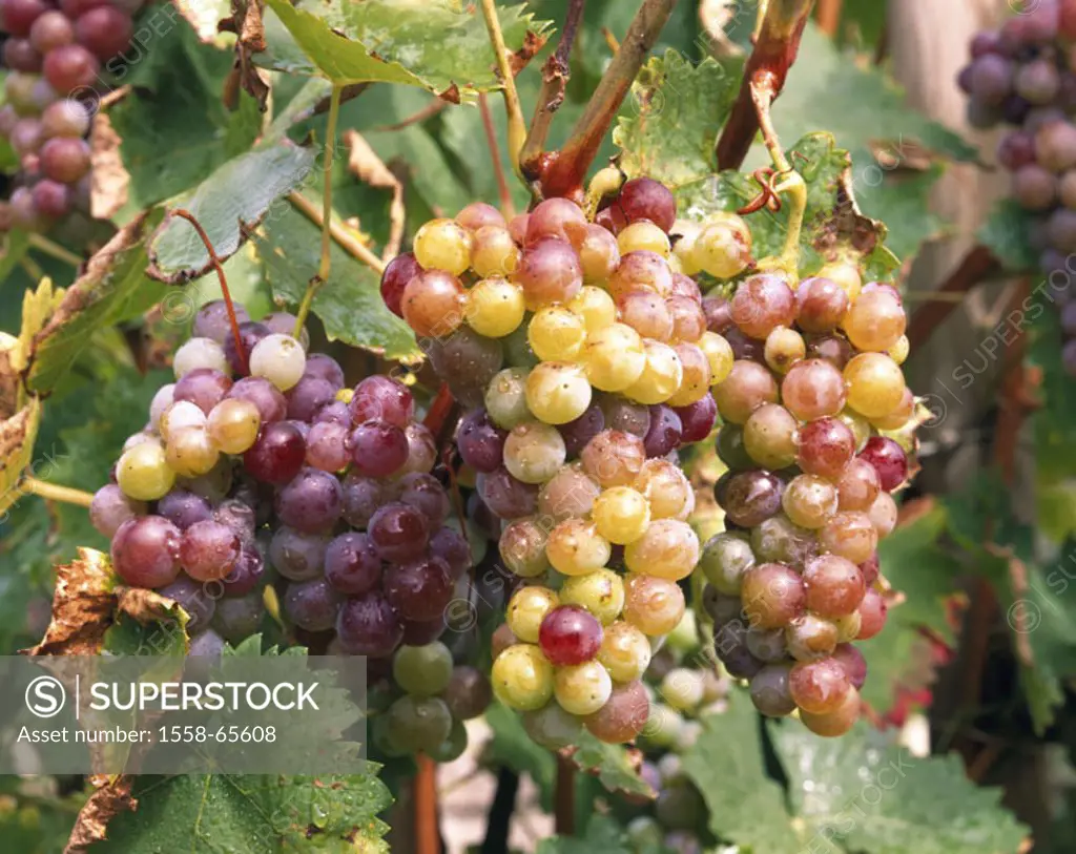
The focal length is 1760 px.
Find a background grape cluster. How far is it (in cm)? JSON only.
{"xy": [297, 515], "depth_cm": 44.3}
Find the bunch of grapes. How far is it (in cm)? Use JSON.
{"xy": [576, 424], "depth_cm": 40.7}
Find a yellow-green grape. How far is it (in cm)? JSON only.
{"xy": [664, 549], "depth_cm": 40.6}
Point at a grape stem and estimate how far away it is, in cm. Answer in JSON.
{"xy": [783, 170], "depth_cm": 45.0}
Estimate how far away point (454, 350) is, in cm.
40.9
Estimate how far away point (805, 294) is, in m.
0.438
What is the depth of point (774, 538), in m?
0.431
